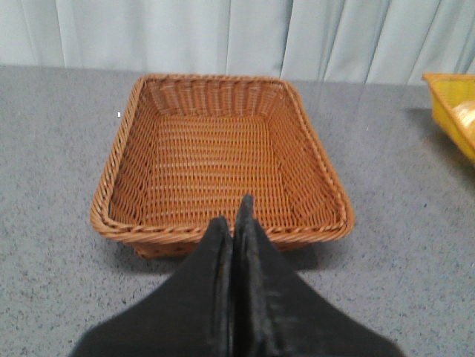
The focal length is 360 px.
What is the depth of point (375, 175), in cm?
51.4
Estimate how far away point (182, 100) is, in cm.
57.7
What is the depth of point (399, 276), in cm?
37.5
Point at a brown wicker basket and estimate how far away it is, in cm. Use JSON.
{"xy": [202, 141], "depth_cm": 52.5}
